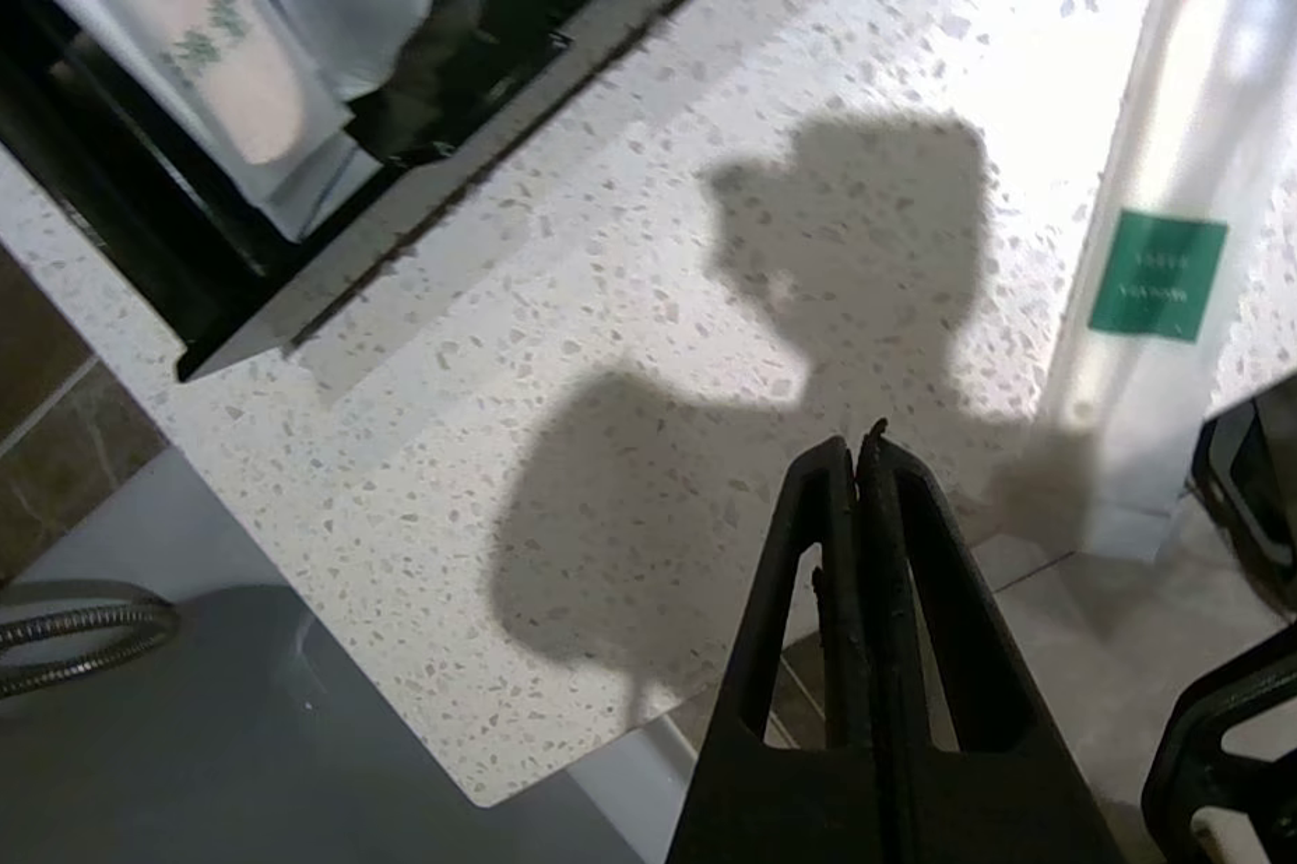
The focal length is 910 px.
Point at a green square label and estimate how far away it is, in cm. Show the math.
Pixel: (1155, 274)
Endpoints: (1141, 336), (1174, 217)
Size in pixels = sqrt((1174 - 1141)^2 + (336 - 217)^2) = 123 px
Physical size ≈ 2.7 cm
Depth = focal length * physical size / size in pixels = 910 * 2.7 / 123 = 20.0 cm
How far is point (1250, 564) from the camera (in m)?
1.056
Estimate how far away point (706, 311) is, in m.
0.242
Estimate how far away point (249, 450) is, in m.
0.280
